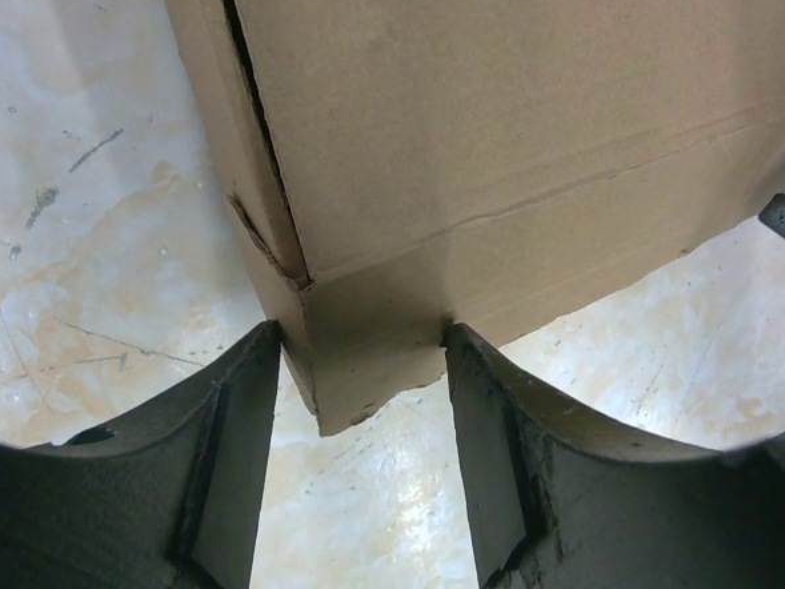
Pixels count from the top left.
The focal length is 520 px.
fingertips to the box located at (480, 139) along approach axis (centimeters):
2.2
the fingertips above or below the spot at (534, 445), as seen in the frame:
above
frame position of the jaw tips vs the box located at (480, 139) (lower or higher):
lower
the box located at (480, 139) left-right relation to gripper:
right
